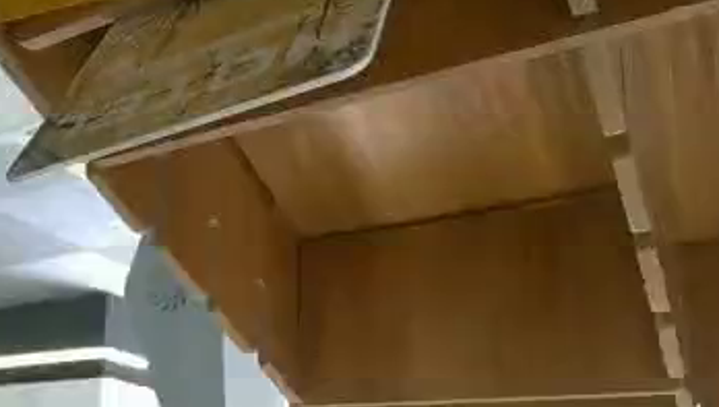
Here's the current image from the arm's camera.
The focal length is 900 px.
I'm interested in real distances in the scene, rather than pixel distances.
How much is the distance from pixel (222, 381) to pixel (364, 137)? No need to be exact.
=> 1.14 m
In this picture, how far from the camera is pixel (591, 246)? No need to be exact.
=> 0.24 m
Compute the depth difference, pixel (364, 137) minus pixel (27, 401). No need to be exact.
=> -3.16 m
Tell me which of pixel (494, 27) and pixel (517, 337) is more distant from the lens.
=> Pixel (517, 337)
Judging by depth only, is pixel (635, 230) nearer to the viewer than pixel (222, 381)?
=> Yep
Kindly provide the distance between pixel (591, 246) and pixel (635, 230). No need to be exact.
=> 0.06 m
